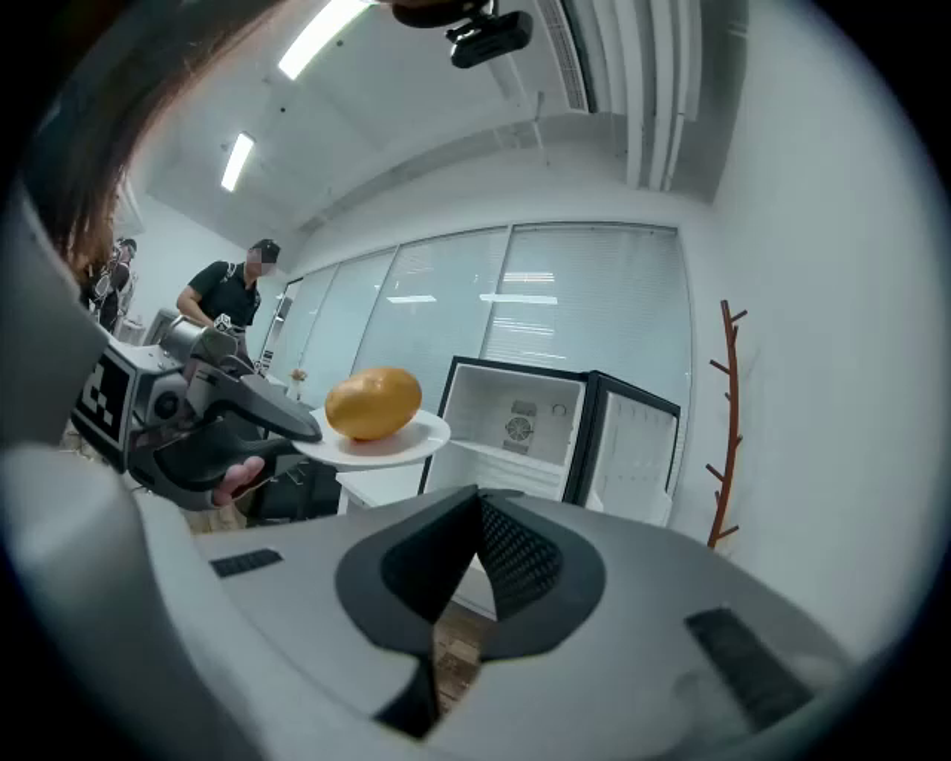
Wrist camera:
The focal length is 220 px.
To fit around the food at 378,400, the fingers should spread 8 cm.
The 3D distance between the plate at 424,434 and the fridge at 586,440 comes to 39 cm.
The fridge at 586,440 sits 45 cm from the camera.
